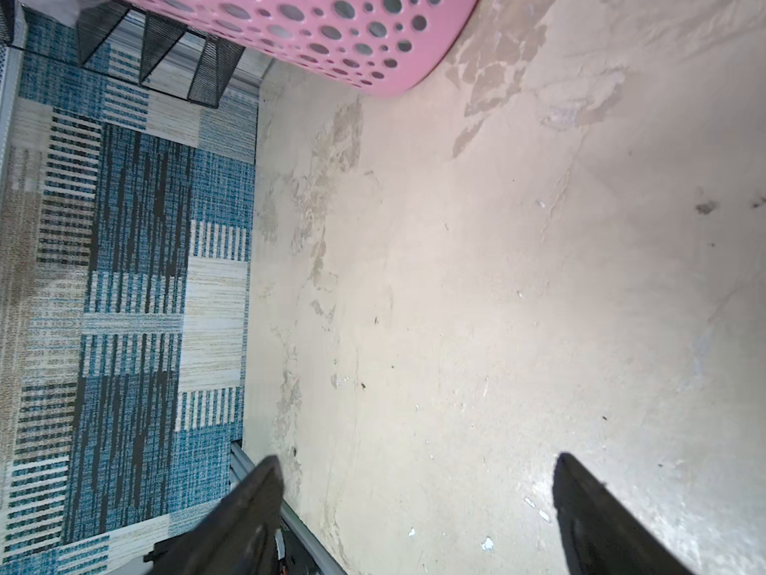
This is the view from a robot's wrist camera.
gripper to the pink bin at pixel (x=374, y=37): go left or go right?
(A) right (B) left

(B) left

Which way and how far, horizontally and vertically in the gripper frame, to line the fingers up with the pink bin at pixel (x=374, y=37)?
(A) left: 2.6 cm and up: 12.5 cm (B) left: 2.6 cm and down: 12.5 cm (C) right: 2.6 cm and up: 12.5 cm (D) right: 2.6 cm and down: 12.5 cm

(A) left: 2.6 cm and up: 12.5 cm

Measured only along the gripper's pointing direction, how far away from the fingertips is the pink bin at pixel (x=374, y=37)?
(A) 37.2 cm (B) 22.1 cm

(B) 22.1 cm

